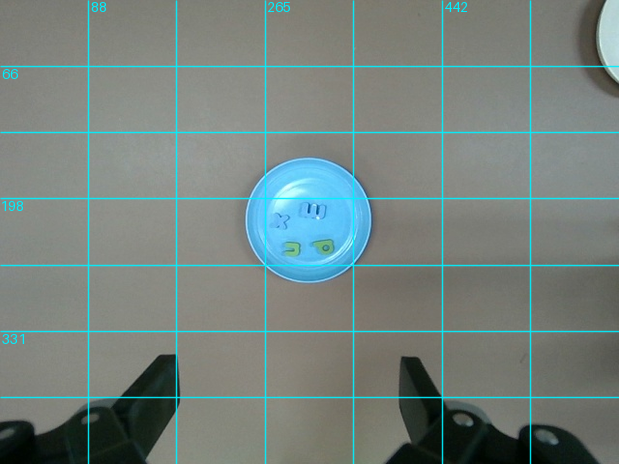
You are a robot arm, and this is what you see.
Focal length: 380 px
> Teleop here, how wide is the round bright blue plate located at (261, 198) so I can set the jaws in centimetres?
About 20.0 cm.
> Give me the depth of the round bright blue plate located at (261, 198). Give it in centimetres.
About 60.1 cm.
